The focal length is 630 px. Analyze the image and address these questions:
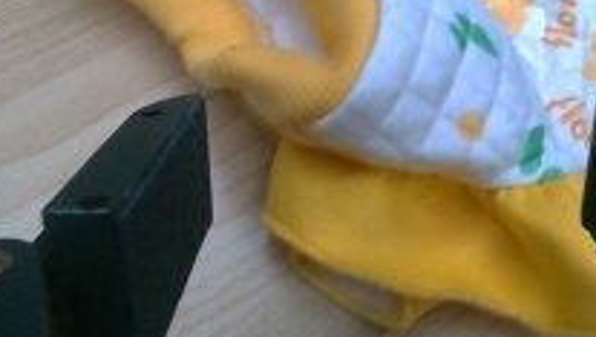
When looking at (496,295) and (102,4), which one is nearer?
(496,295)

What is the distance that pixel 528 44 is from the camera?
166 mm

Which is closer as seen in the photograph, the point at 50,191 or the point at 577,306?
the point at 577,306

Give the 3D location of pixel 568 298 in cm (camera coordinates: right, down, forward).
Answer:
(5.7, 2.7, 13.1)

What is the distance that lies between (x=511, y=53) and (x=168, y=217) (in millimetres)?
98

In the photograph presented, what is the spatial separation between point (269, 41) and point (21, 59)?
7.4 cm

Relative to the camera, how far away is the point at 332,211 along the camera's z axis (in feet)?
0.467

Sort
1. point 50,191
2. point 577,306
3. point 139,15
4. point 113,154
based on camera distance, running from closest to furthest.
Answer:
point 113,154 → point 577,306 → point 50,191 → point 139,15

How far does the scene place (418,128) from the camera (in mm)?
132

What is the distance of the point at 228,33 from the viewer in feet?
0.521

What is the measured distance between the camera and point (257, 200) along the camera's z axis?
0.163 meters

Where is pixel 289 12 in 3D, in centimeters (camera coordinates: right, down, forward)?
(-0.2, -3.8, 15.1)

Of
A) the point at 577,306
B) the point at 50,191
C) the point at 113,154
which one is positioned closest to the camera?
the point at 113,154

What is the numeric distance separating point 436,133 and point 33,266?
8.8 centimetres

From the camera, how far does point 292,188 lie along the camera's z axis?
0.146m

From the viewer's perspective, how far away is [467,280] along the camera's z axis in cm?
14.0

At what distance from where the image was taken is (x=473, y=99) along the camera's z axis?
134 mm

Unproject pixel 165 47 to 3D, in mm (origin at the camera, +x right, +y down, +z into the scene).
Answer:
(-38, -35, 183)

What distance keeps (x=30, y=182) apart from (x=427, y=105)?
0.101 m

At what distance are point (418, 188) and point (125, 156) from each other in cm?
8.5

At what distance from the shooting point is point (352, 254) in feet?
0.458

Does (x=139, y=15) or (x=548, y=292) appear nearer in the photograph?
(x=548, y=292)

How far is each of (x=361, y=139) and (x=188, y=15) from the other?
0.203 feet
